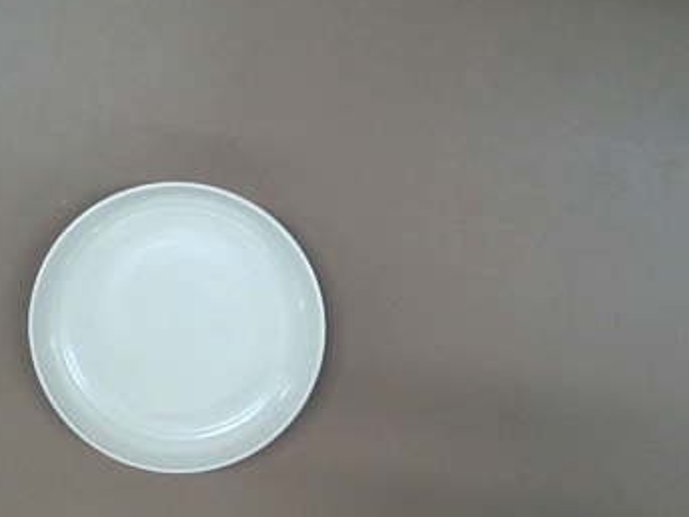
> How far back from the lens is the beige plate at (177,329)?
52.6 cm
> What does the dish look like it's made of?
It looks like glazed ceramic, with a smooth, shiny surface.
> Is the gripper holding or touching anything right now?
No gripper or held object is visible.
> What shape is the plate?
The plate is round with a raised rim.
> How far would I have to move to get from the spot at pixel (651,239) to the spot at pixel (321,355) in a straight line?
24.3 cm
> I'd like to know the distance between the spot at pixel (465,113) and the beige plate at (177,329).
24.4 cm
> Is the spot at pixel (305,1) in excess of 28 cm from the lens? (Y/N)
Y
